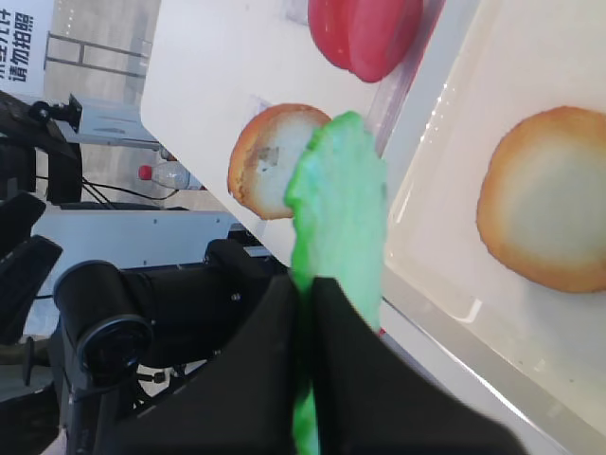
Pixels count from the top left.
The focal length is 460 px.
Compared with pixel <2, 78>, is pixel <171, 346> farther from the camera? no
Estimate how far from the lens pixel <126, 135> is. Give it in millimeters. 1182 millimeters
In this picture, how far from the camera is pixel <562, 253>, in millimeters? 248 millimeters
Tell me how far into the scene pixel <181, 347> sits, measured from the camera. Give it in millimeters. 453 millimeters
Report the depth value at pixel <299, 75>. Give it in millimeters. 430 millimeters
What depth does the camera see pixel <102, 150> at, in millimeters? 2721 millimeters
